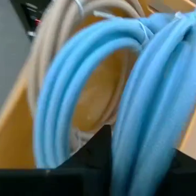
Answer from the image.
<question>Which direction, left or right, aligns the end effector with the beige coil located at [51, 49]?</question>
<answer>Going by the photo, left.</answer>
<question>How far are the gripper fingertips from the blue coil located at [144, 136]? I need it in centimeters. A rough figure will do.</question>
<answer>Around 4 centimeters to the blue coil located at [144, 136].</answer>
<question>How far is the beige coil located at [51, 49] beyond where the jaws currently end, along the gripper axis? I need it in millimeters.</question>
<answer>That'd be 8 millimeters.</answer>
